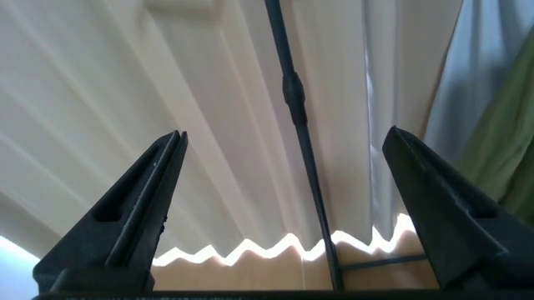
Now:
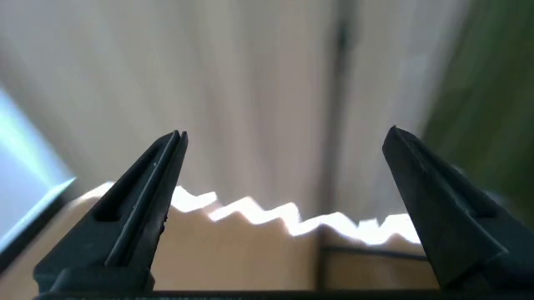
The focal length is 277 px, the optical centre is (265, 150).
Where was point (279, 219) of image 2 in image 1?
[283, 252]
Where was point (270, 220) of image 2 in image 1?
[275, 256]
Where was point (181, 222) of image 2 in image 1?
[187, 284]
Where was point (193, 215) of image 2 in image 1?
[198, 273]
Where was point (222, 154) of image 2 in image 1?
[208, 209]
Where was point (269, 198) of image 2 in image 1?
[267, 237]
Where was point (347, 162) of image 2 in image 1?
[331, 185]
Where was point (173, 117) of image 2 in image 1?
hidden
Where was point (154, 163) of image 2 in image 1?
on the gripper
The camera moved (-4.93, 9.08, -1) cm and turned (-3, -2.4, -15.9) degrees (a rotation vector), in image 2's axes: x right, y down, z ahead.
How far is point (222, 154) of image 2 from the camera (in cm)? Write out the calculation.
In image 1: (208, 209)
Lens distortion: small
With the camera's turn undone = (208, 209) rotated by (3, 2.4, 15.9) degrees = (209, 178)
Disparity in y = 178 − 154 = 24 px
Pixels from centre = 178 − 150 = 28 px
Depth = (focal length × move down − pixels from centre × move ahead) / disparity = (277 × 9.08 − 28 × (-1)) / 24 = (2515.16 − (-28)) / 24 = 2543.16 / 24 = 106.0 cm
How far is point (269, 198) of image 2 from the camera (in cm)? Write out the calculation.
In image 1: (267, 237)
Lens distortion: small
With the camera's turn undone = (267, 237) rotated by (3, 2.4, 15.9) degrees = (257, 220)
Disparity in y = 220 − 198 = 22 px
Pixels from centre = 220 − 150 = 70 px
Depth = (focal length × move down − pixels from centre × move ahead) / disparity = (277 × 9.08 − 70 × (-1)) / 22 = (2515.16 − (-70)) / 22 = 2585.16 / 22 = 117.5 cm
